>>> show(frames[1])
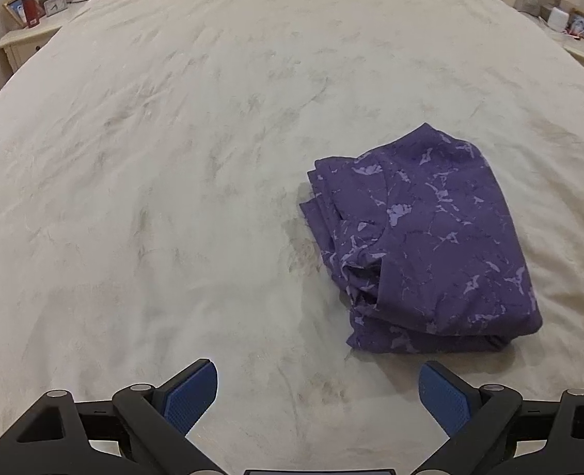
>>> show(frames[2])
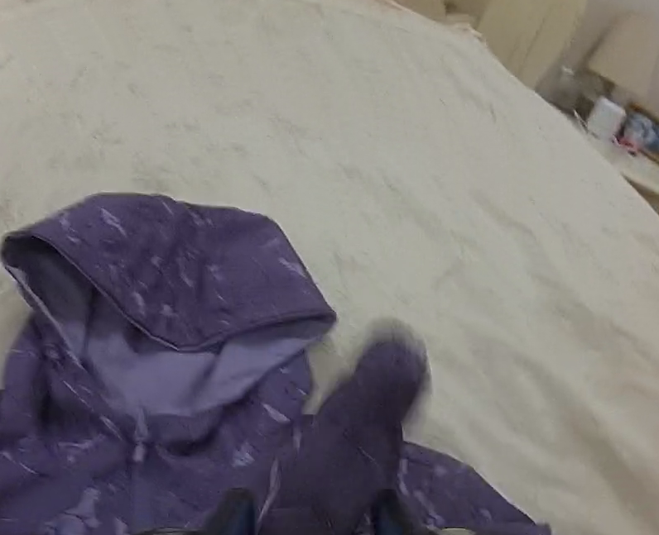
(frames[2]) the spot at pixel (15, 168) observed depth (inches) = 18
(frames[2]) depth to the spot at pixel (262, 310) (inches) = 15
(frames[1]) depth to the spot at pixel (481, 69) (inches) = 29
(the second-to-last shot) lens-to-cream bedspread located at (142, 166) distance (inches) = 19
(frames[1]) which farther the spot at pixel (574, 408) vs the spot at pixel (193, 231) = spot at pixel (193, 231)
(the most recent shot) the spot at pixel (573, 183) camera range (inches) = 34
